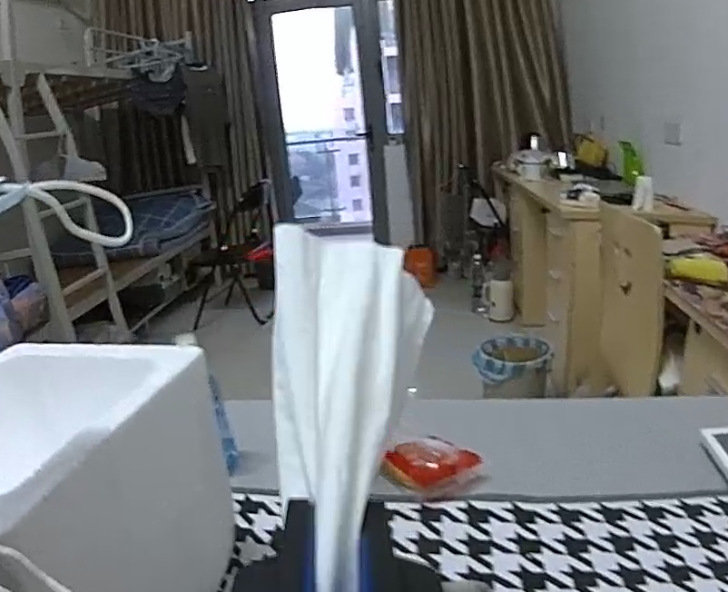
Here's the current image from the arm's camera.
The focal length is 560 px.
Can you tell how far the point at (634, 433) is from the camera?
About 0.47 m.
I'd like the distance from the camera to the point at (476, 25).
About 3.39 m.
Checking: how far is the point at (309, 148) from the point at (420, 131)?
About 0.85 m.
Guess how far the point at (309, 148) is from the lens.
About 3.97 m.
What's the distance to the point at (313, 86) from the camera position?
About 3.83 m.
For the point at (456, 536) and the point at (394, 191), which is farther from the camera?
The point at (394, 191).
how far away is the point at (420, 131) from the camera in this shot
About 3.62 m.
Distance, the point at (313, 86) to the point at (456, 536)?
About 3.88 m.
